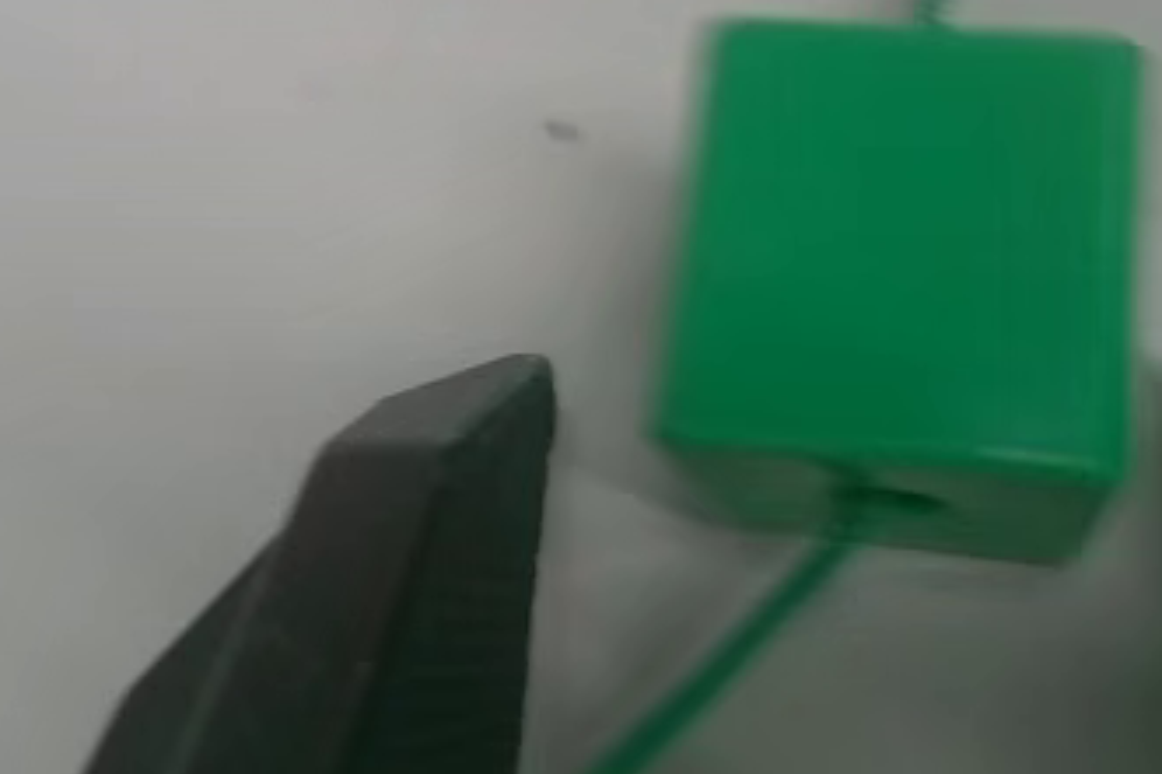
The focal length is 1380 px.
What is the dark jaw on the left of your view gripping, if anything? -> Nothing; there's a gap beside it
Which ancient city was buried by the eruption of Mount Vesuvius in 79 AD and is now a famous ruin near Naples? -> Pompeii
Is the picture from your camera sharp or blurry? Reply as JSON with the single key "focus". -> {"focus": "blurry"}
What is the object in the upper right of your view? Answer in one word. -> Block
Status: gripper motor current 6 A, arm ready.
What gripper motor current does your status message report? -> The gripper motor current is 6 A.
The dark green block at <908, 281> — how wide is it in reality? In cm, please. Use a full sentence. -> The real-world width of the dark green block at <908, 281> is close to 3 cm.
